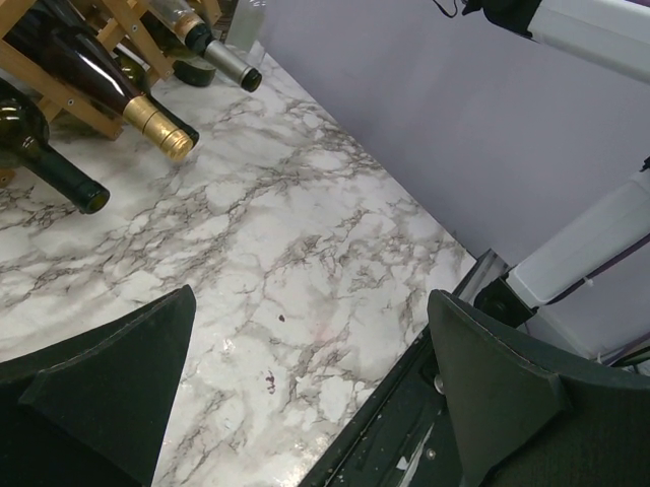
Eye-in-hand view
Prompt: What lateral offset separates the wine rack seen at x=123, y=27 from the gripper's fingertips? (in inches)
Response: left by 8.2

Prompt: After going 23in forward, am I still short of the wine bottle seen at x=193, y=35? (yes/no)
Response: No.

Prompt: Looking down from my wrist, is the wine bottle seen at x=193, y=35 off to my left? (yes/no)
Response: Yes.

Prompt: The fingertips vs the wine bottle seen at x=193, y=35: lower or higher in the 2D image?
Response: Lower.

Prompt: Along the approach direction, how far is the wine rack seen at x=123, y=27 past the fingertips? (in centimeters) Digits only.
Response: 36.0

